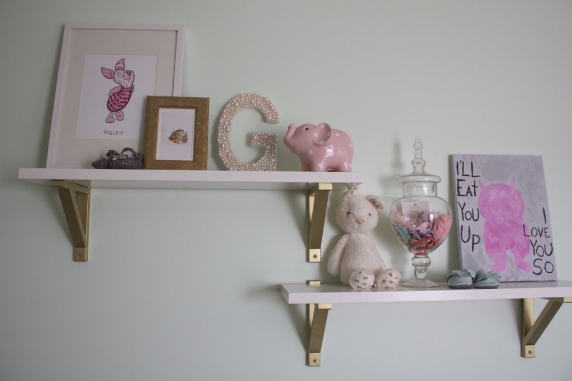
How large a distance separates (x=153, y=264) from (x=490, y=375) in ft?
3.08

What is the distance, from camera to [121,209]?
1.03 metres

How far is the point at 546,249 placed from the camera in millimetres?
1095

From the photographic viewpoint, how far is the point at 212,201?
3.45ft

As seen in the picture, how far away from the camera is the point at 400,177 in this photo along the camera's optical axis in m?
1.04

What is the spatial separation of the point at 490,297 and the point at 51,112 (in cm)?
118

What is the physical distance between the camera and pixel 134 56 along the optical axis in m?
1.06

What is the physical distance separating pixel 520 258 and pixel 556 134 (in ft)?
1.32

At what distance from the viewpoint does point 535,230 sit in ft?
3.63

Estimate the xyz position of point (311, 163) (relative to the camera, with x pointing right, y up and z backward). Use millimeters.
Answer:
(61, 64, -961)

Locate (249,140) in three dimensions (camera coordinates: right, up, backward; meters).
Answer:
(-0.10, 0.14, -1.07)

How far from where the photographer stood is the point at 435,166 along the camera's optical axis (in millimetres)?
1129

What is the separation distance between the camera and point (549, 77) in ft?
3.95

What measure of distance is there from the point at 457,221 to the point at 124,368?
37.2 inches

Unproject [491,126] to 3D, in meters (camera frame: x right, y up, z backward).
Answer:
(0.60, 0.19, -1.16)

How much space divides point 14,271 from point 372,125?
1.01 metres

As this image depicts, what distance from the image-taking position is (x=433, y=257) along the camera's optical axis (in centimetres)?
109

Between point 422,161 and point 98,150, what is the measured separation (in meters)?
0.83
